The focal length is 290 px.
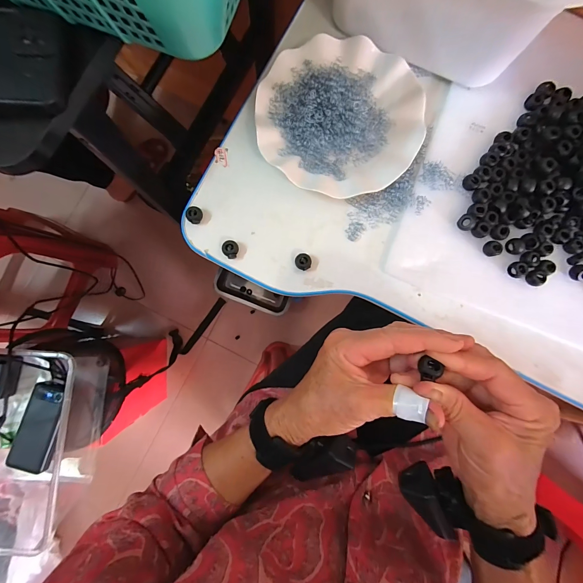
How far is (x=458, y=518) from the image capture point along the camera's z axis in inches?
10.03

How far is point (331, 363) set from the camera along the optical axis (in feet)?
0.764

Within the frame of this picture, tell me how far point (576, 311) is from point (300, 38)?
0.453m

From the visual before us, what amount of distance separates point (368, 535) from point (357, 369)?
0.593 ft

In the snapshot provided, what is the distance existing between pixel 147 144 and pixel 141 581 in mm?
473

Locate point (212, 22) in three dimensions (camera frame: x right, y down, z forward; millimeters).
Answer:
(-58, -199, 209)

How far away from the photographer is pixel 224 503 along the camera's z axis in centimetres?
28.6

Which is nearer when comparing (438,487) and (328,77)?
(438,487)

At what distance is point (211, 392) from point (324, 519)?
0.711m

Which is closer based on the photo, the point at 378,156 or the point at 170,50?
the point at 170,50

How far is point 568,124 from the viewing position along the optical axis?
1.052 feet

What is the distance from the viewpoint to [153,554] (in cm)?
24.2

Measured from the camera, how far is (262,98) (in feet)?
1.030

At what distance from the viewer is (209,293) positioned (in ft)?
3.144

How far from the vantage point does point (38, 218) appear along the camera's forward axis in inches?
33.63

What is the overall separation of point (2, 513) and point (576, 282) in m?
1.436

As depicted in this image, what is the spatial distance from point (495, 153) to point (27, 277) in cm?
129.8

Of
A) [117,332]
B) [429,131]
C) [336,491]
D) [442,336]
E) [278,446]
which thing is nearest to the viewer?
[442,336]

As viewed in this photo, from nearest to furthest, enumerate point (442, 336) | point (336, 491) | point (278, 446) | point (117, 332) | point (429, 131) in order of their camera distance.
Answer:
1. point (442, 336)
2. point (278, 446)
3. point (336, 491)
4. point (429, 131)
5. point (117, 332)

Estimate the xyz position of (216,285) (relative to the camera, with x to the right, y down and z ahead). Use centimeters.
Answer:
(-23.2, -2.1, 88.7)

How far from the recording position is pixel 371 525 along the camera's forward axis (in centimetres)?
29.9

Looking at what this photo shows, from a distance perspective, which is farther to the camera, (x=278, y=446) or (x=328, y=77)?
(x=328, y=77)

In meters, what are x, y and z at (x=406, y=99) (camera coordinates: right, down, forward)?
(0.131, -0.220, 0.330)
